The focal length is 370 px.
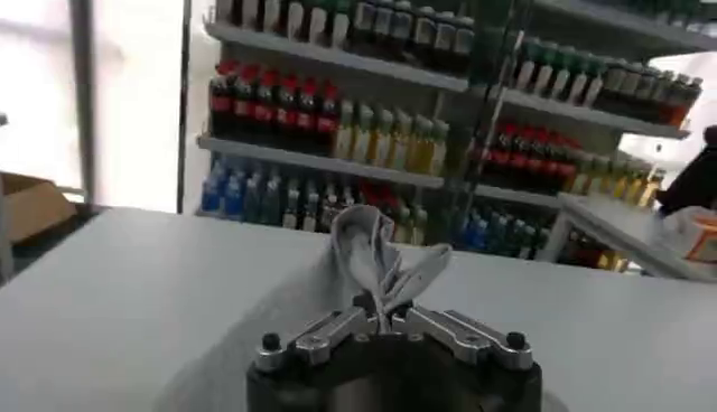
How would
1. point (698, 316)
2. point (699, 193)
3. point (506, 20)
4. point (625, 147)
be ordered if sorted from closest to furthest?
point (698, 316), point (506, 20), point (699, 193), point (625, 147)

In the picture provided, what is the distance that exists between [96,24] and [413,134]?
1478 millimetres

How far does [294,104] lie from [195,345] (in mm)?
1045

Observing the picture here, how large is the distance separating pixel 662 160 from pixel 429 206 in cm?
122.0

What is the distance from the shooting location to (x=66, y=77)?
1680mm

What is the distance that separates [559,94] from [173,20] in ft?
5.47

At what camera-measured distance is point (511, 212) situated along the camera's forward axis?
1.63 m

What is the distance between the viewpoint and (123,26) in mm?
1623

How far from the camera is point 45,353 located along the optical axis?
0.975 feet

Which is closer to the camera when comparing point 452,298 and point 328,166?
point 452,298

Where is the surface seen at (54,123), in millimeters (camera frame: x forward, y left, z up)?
(1749, 1457, 416)

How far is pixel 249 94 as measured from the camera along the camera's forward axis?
122.6 centimetres

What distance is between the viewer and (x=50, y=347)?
0.30 meters

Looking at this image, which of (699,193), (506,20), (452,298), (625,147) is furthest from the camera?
(625,147)

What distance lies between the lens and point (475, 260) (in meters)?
0.63

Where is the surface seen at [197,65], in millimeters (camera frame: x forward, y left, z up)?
(1150, 507, 455)

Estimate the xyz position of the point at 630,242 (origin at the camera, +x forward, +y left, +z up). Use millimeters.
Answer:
(1029, -759, -89)

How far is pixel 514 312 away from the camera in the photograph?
1.652 feet

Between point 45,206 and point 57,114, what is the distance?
454 millimetres

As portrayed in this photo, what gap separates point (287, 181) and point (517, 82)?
3.087 feet

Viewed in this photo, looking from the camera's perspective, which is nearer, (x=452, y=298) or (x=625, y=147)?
(x=452, y=298)

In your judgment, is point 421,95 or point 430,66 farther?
point 421,95

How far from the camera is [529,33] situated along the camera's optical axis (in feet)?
5.06
